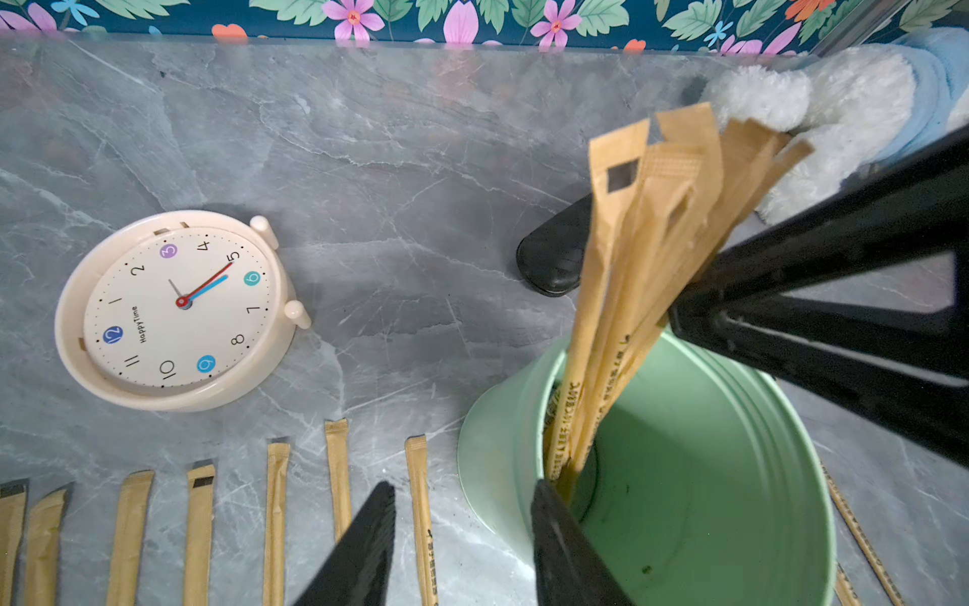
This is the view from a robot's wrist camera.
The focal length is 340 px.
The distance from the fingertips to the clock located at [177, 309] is 22.9 centimeters.
